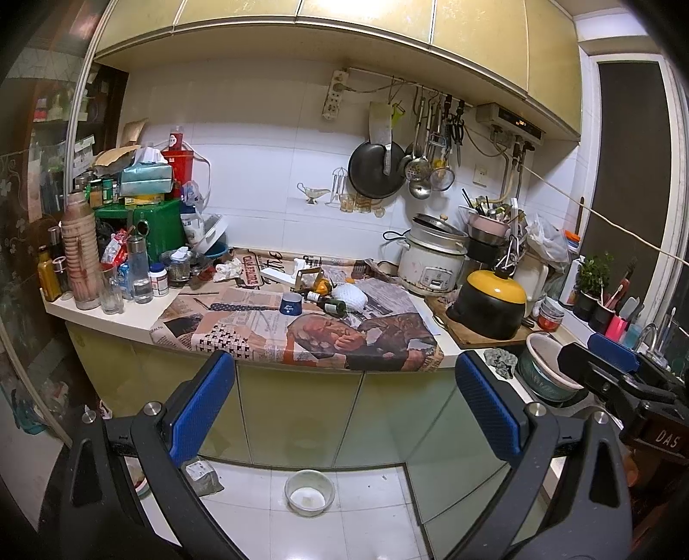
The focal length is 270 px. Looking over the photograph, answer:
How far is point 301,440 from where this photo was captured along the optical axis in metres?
0.77

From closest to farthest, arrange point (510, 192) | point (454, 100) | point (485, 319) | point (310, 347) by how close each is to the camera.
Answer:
point (310, 347)
point (485, 319)
point (454, 100)
point (510, 192)

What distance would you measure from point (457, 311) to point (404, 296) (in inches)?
8.25

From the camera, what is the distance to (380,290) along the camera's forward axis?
0.95 m

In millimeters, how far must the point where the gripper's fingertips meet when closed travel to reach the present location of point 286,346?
482

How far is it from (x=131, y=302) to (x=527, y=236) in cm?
129.8

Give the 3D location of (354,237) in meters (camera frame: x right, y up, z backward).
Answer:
(0.036, 0.163, -1.058)

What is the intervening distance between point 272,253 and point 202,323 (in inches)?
19.25

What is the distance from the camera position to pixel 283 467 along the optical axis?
0.86 m

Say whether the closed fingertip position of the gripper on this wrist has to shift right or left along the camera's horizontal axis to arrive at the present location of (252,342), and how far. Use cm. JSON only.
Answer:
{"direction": "left", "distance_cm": 21.1}

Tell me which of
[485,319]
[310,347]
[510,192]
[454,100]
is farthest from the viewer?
[510,192]

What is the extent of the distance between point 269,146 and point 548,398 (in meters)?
1.22

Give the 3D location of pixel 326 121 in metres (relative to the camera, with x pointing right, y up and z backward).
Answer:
(-0.068, 0.573, -0.845)

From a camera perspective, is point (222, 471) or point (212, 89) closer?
point (212, 89)

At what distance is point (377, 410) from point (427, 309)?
376 mm

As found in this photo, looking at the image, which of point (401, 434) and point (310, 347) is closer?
point (310, 347)

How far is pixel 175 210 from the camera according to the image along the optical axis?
74.0cm

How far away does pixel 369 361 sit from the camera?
60.4 cm

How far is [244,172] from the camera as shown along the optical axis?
889 mm

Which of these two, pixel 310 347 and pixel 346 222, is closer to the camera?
pixel 310 347

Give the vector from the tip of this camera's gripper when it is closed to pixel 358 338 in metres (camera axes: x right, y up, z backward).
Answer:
(0.035, -0.118, -0.528)

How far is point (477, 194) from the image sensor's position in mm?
1035

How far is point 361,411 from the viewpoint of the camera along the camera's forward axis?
0.72 meters

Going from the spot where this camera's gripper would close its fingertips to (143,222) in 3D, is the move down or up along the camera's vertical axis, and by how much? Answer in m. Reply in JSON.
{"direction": "up", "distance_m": 0.200}

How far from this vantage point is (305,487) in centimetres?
81.6

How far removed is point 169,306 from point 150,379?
0.23 metres

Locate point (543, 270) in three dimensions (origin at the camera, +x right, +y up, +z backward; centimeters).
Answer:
(73.1, 2.9, -77.5)
